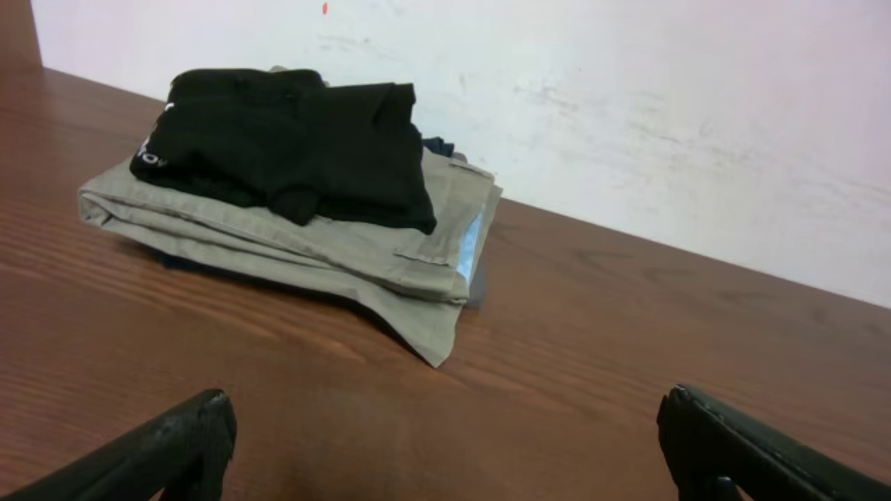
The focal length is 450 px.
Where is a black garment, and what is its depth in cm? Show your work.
Location: (270, 139)
Edge pixels: (150, 135), (421, 155)
Apparent size = √((421 − 150)² + (155 − 135)²) = 272 px
Real size ≈ 20.5 cm
Distance from the camera = focal length × real size ÷ apparent size = 450 × 20.5 ÷ 272 = 33.9 cm
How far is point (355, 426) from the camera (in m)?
0.271
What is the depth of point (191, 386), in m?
0.263
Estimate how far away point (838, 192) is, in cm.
58.1
